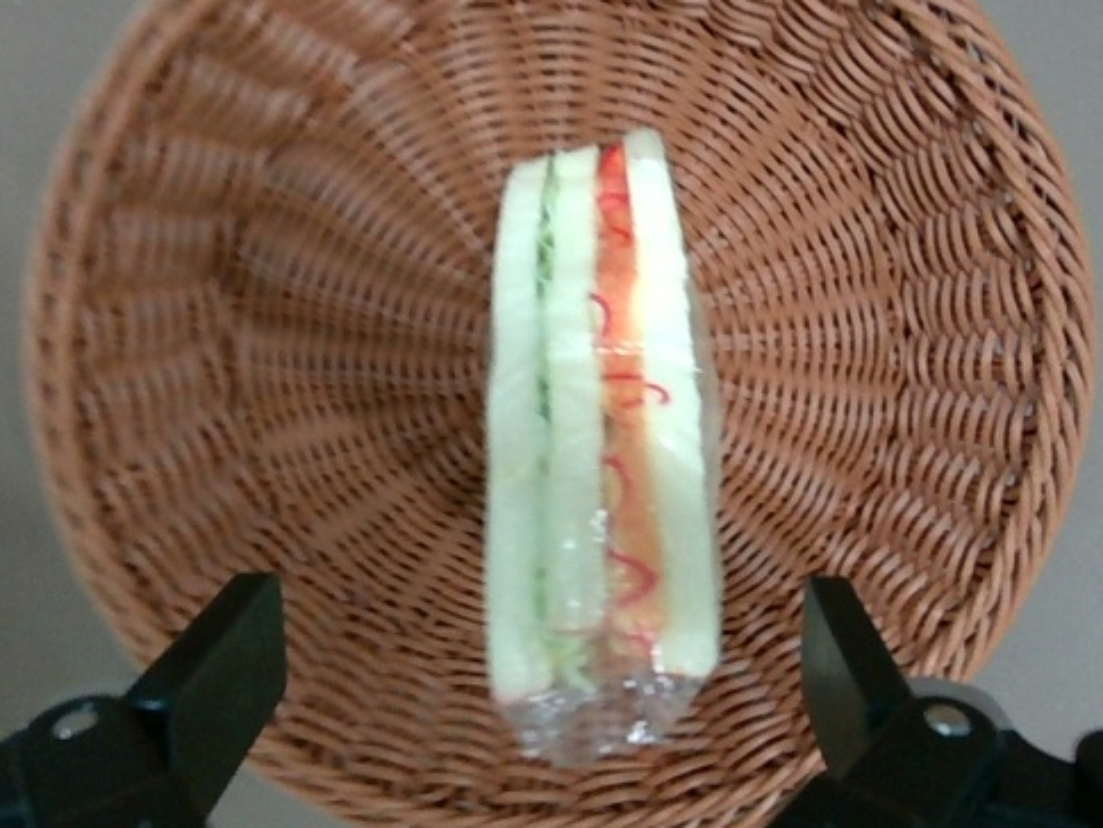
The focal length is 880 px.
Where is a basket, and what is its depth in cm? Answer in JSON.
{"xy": [294, 271], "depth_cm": 27.8}
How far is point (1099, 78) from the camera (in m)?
0.295
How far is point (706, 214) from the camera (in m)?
0.279
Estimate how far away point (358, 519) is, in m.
0.285
